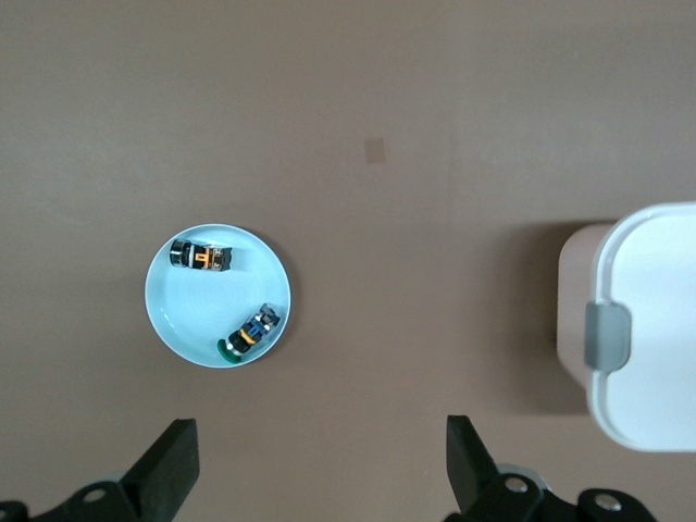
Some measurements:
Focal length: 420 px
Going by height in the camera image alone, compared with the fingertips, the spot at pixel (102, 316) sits higher.
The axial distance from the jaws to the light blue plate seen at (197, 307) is 38.6 centimeters.
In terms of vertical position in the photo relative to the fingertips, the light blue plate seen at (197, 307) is further up.
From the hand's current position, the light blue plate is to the left.
